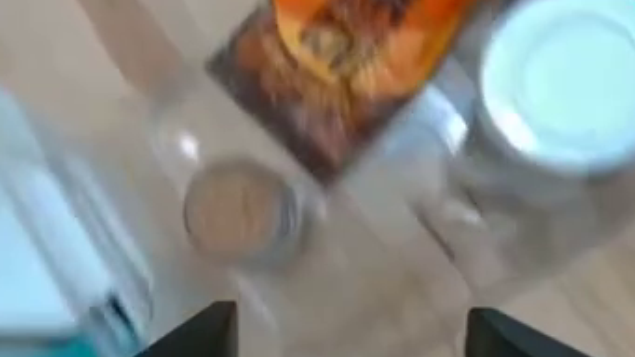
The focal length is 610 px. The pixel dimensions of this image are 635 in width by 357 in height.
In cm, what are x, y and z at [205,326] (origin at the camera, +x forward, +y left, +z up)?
(9.1, 1.7, -2.3)

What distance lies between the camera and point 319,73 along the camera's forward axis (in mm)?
267

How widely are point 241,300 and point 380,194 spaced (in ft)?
0.257

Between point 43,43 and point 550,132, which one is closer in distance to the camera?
point 550,132

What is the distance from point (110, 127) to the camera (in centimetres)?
29.2

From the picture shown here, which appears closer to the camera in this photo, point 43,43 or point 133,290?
point 133,290

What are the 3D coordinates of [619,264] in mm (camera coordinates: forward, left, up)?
(242, -120, -35)

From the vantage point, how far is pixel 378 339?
25.5 cm

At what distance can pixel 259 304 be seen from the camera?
26.7 centimetres

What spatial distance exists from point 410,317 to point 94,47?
0.652ft

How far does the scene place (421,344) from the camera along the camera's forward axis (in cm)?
25.2

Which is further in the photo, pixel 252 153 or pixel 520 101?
pixel 252 153

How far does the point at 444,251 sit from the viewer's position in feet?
0.836

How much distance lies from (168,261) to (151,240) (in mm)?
13

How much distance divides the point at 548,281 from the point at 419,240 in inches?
2.13

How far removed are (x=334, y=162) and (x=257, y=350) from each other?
9.0 centimetres

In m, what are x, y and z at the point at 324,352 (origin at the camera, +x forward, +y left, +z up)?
(0.259, -0.003, -0.076)

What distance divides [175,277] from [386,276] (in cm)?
9.7

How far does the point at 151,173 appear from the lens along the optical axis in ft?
0.932

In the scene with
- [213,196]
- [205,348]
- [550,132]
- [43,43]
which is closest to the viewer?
[205,348]

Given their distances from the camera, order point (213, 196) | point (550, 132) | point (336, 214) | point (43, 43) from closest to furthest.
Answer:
point (550, 132) < point (213, 196) < point (336, 214) < point (43, 43)

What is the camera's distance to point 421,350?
0.825 ft

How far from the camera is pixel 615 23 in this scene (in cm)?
14.5
